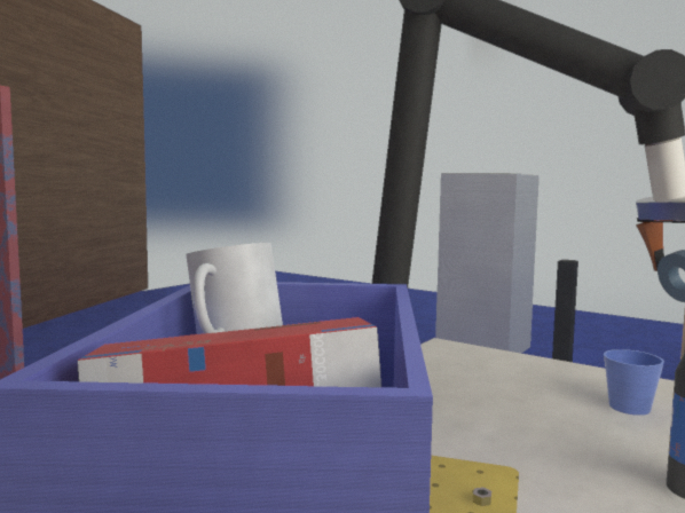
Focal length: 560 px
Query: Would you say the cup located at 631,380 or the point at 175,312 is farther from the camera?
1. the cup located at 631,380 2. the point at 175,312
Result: 1. the cup located at 631,380
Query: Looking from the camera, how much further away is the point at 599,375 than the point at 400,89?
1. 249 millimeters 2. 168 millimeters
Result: 1. 249 millimeters
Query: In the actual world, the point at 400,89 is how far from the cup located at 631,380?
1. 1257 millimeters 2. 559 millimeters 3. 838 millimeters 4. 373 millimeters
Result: 2. 559 millimeters
